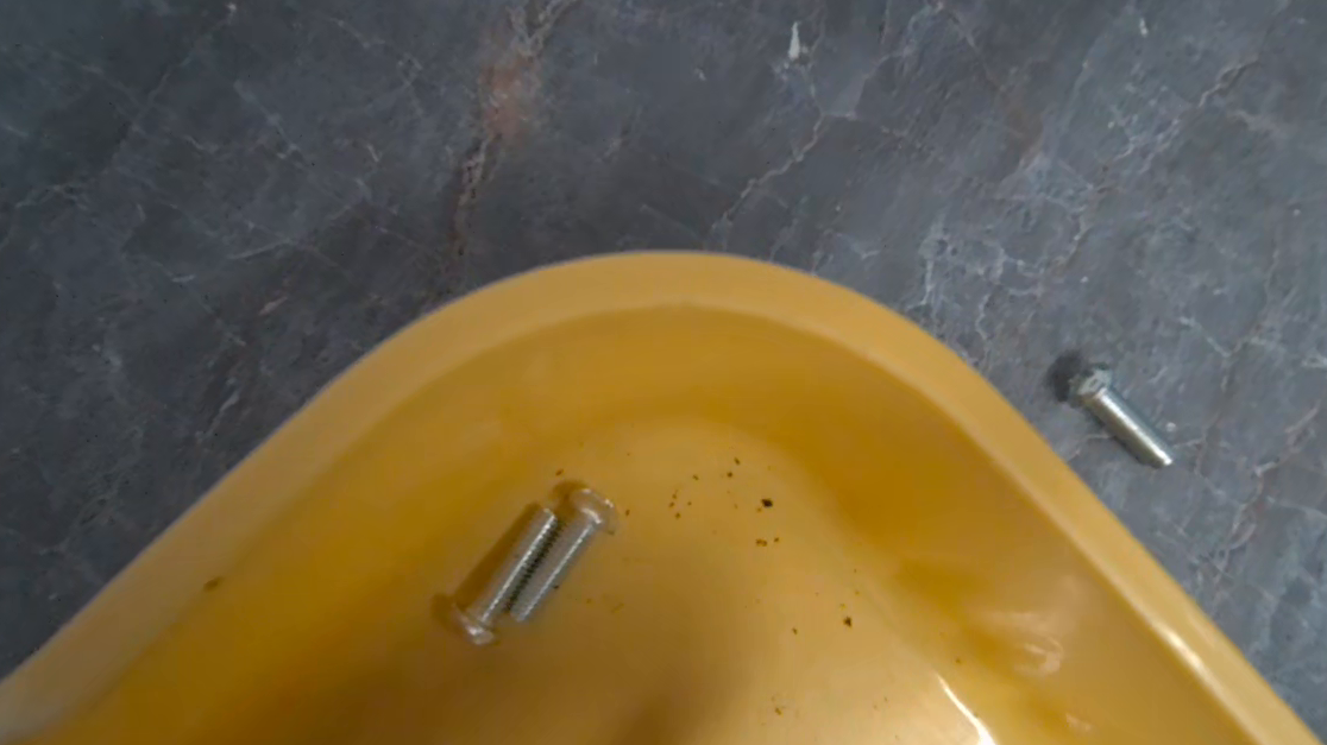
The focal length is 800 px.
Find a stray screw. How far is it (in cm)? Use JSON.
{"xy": [1089, 389], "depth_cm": 15.3}
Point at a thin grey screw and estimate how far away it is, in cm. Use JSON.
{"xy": [590, 513], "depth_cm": 13.7}
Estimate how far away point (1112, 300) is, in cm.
16.1
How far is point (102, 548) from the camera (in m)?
0.134
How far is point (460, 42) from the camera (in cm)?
14.7
